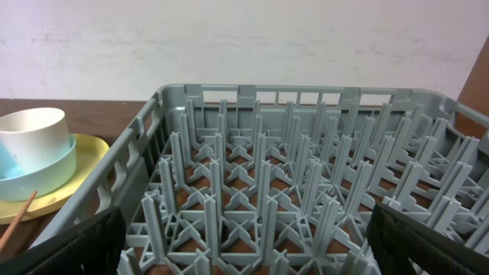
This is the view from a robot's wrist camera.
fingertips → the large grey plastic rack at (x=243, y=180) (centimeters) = 26.1
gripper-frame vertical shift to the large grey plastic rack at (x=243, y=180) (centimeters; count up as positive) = -13.3
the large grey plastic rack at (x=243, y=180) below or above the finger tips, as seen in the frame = above
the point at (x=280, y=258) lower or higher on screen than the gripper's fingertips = lower
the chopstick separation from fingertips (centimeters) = 30.0
